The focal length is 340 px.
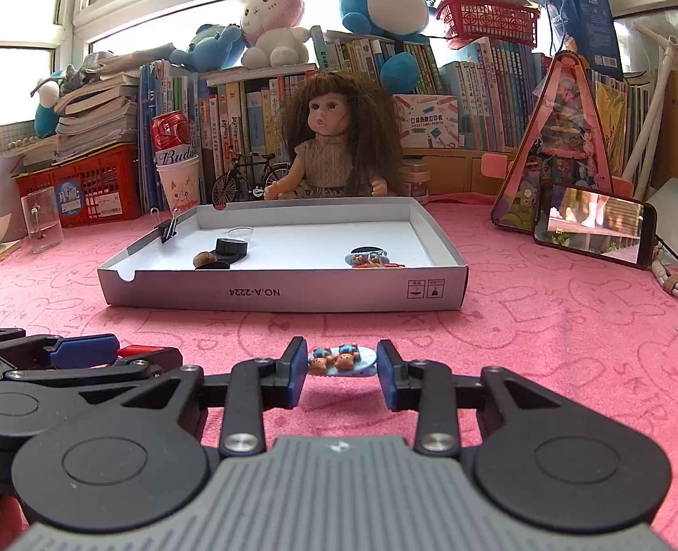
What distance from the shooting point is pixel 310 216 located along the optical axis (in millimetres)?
443

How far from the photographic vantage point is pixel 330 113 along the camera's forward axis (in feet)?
1.472

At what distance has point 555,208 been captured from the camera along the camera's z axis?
1.141ft

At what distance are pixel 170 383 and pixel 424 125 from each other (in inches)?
22.77

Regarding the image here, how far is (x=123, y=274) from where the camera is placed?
240mm

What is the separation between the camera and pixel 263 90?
21.68 inches

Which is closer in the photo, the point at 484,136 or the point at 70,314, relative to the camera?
the point at 70,314

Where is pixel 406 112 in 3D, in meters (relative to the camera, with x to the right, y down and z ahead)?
(0.117, -0.283, 0.531)

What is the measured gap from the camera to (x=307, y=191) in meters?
0.524

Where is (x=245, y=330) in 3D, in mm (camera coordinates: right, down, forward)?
(-64, 38, 225)

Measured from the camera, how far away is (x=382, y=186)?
0.448 m

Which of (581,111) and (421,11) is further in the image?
(421,11)

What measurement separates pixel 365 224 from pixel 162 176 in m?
0.356

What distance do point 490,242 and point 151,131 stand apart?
549 mm

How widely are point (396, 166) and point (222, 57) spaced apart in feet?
1.383

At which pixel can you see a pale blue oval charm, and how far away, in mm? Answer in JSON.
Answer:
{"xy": [343, 361], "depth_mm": 140}

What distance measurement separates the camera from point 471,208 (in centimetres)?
52.4

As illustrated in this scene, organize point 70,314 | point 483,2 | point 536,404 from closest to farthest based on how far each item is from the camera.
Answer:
point 536,404
point 70,314
point 483,2
